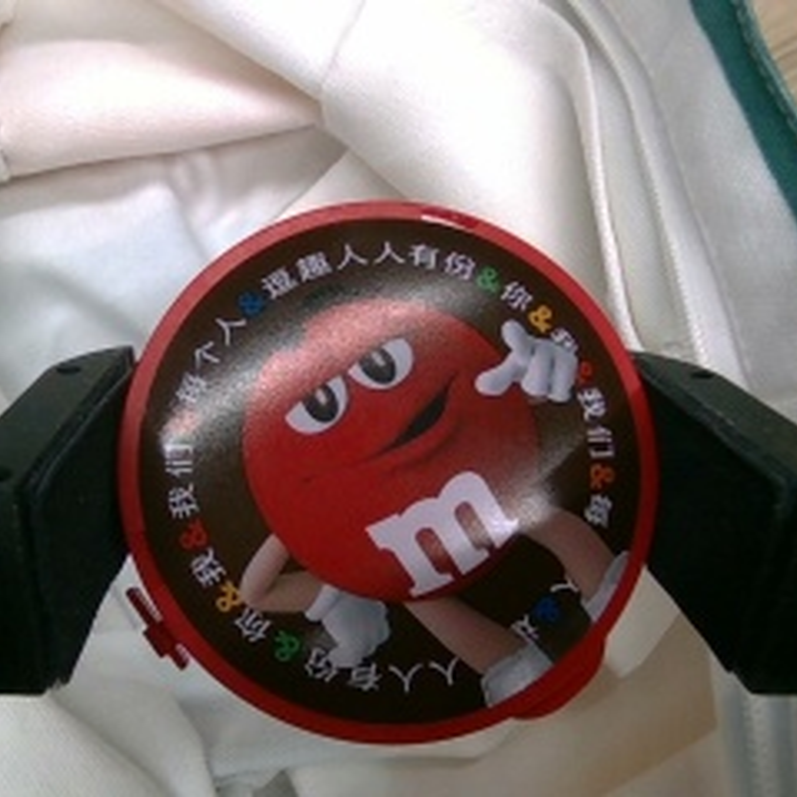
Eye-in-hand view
**Question:** Planning a pinch grasp: is the round red candy tin narrower than the 3 centimeters finger gap?
**Answer:** No.

**Question:** From the camera, how far is the round red candy tin? Round it.
**Answer:** ~8 centimeters.

